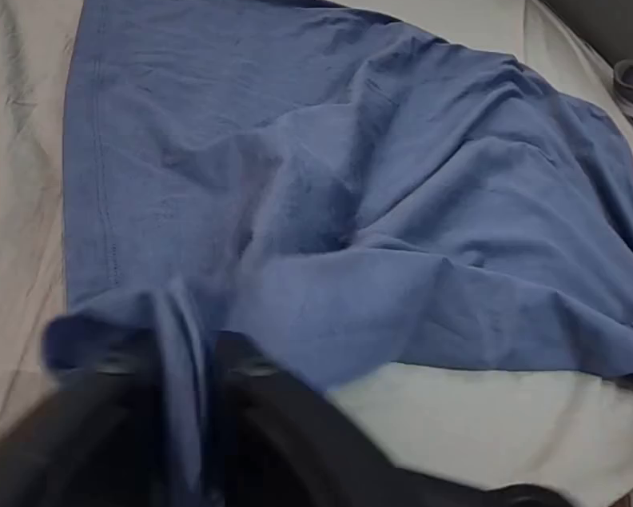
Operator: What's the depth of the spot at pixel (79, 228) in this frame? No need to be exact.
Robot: 0.20 m
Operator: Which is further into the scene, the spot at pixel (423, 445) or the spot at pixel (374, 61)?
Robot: The spot at pixel (374, 61)
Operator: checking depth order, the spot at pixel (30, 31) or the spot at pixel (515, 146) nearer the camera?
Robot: The spot at pixel (30, 31)
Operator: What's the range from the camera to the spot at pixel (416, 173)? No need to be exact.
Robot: 0.32 m
